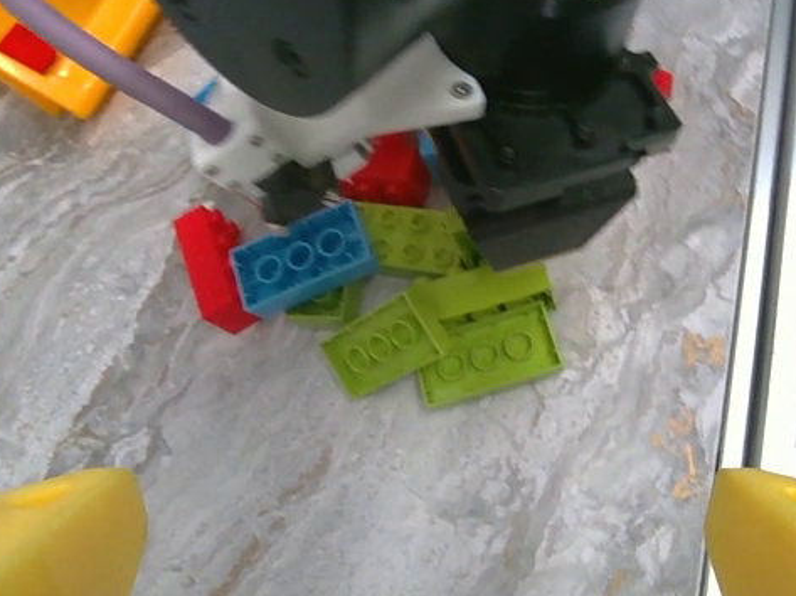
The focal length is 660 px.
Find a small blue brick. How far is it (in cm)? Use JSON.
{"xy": [283, 271], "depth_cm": 30.8}
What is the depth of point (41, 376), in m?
0.381
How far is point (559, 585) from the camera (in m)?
0.266
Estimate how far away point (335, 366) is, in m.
0.314
